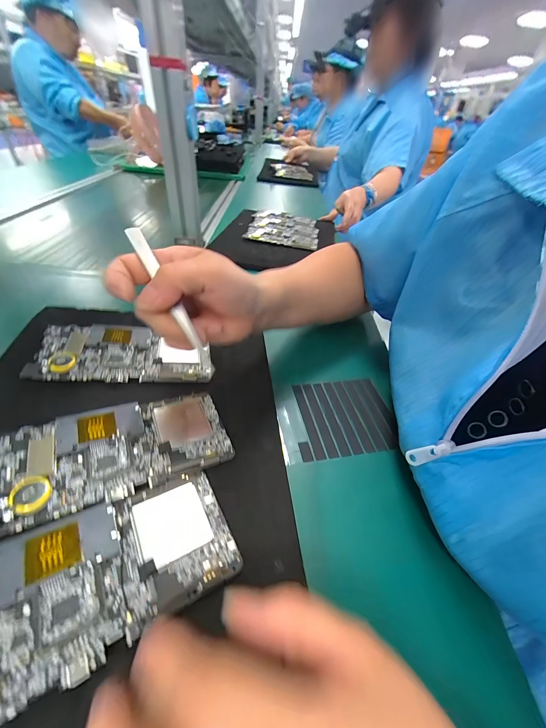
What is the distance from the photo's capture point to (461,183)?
219 millimetres

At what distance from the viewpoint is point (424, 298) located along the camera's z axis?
0.26 m

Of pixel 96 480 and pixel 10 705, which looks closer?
pixel 10 705

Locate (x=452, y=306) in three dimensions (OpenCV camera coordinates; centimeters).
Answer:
(14.7, -4.7, 23.4)

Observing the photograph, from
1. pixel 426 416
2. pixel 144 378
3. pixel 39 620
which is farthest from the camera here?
pixel 144 378

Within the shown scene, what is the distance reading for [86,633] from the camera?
5.56 inches

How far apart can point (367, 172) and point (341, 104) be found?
0.83 meters

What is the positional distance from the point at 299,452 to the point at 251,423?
0.165 feet

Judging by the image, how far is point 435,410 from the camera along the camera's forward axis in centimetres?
21.4

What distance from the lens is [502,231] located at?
0.659 feet

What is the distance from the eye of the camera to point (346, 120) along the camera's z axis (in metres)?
1.38

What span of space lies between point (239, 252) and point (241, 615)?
1.678ft

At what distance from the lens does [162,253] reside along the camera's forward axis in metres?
0.21

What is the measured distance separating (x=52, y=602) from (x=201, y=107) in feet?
9.10

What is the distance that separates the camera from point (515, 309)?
0.19 m

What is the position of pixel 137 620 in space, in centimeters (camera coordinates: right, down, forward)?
(-7.0, 13.2, 14.8)

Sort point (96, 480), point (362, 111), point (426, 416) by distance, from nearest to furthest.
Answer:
point (96, 480) < point (426, 416) < point (362, 111)

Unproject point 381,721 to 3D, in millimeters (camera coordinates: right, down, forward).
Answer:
(35, 116, 93)

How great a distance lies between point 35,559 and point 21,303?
65.4 centimetres

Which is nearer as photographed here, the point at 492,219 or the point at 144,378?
the point at 492,219

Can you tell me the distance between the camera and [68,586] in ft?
0.50

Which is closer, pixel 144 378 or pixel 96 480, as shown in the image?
pixel 96 480

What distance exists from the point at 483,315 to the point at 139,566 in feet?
0.93
